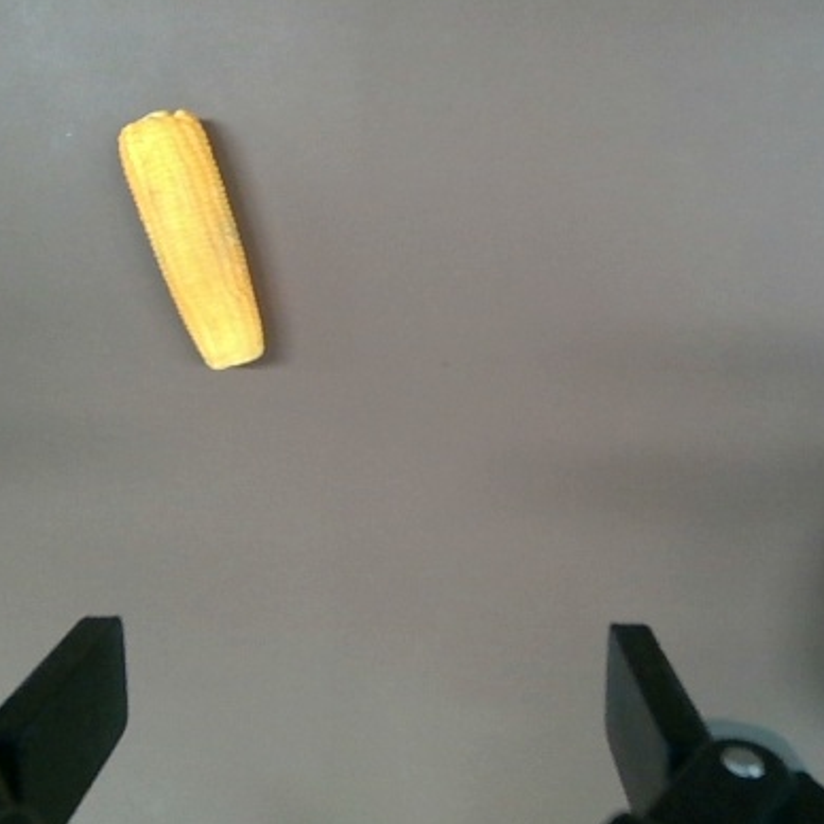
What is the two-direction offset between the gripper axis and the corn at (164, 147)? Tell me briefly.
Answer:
It's 136 mm left and 135 mm up.
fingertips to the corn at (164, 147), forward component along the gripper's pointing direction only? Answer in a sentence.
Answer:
In the gripper's forward direction, the gap from the tips to the corn at (164, 147) measures 320 mm.
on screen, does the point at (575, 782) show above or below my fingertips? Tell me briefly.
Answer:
In the image, the point at (575, 782) is below the fingertips.
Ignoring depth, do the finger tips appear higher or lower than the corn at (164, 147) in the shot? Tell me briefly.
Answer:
In the shot, the finger tips appear lower than the corn at (164, 147).
